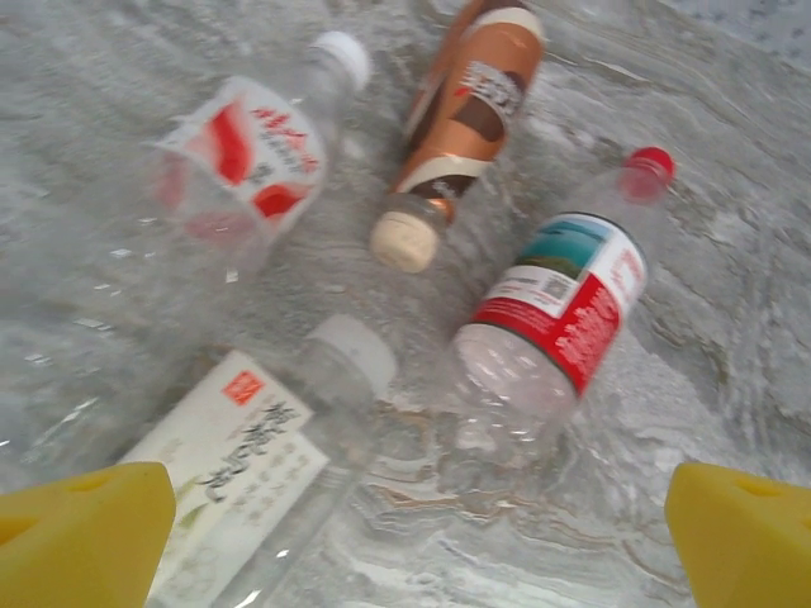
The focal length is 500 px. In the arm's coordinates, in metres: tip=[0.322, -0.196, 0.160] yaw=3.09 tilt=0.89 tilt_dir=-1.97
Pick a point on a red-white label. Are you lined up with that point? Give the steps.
Red-white label: at (247, 146)
Spot straight below the gripper: (290, 495)
Gap right in the picture: about -0.038 m
Gap up in the picture: about 0.122 m
Picture right, in the arm's axes = (cos(yaw), sin(yaw)) = (cos(3.09), sin(3.09)) = (-0.999, 0.052)
Picture up, in the arm's axes = (-sin(yaw), cos(yaw)) = (-0.052, -0.999)
Move = gap right * picture right + gap up * picture up = -0.038 * (-0.999, 0.052) + 0.122 * (-0.052, -0.999) = (0.032, -0.124) m
Target = tip + move = (0.322, -0.196) + (0.032, -0.124) = (0.354, -0.320) m
Length of the move = sqrt(0.032^2 + (-0.124)^2) = 0.128 m
Lined up (within 0.02 m)? 0.128 >= 0.02, so no
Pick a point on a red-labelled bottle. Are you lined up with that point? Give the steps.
Red-labelled bottle: at (558, 317)
Spot straight below the gripper: (290, 495)
Gap right in the picture: about 0.102 m
Gap up in the picture: about 0.075 m
Picture right, in the arm's axes = (cos(yaw), sin(yaw)) = (cos(3.09), sin(3.09)) = (-0.999, 0.052)
Picture up, in the arm's axes = (-sin(yaw), cos(yaw)) = (-0.052, -0.999)
Move = gap right * picture right + gap up * picture up = 0.102 * (-0.999, 0.052) + 0.075 * (-0.052, -0.999) = (-0.106, -0.070) m
Target = tip + move = (0.322, -0.196) + (-0.106, -0.070) = (0.216, -0.266) m
Length of the move = sqrt((-0.106)^2 + (-0.070)^2) = 0.127 m
Lined up (within 0.02 m)? 0.127 >= 0.02, so no
